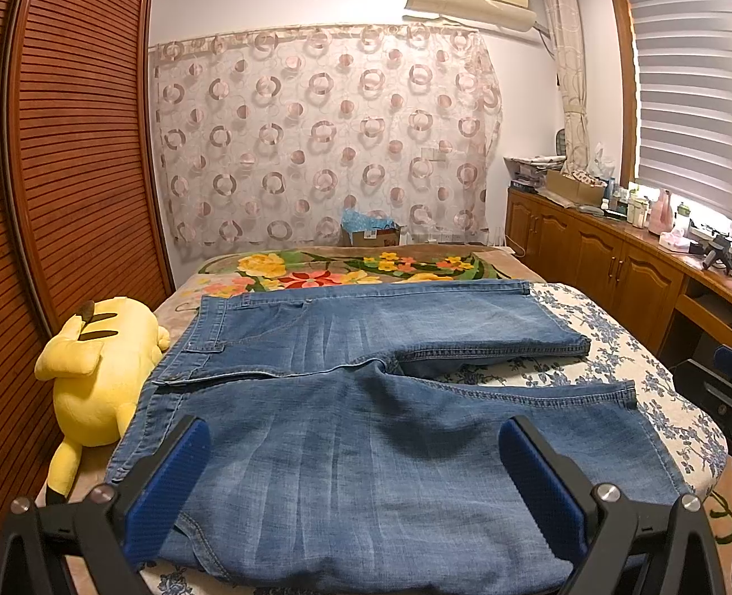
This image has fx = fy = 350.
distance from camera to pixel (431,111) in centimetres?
About 200.4 cm
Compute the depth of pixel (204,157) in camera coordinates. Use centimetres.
About 193.8 cm
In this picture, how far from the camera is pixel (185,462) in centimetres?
About 8.5 cm
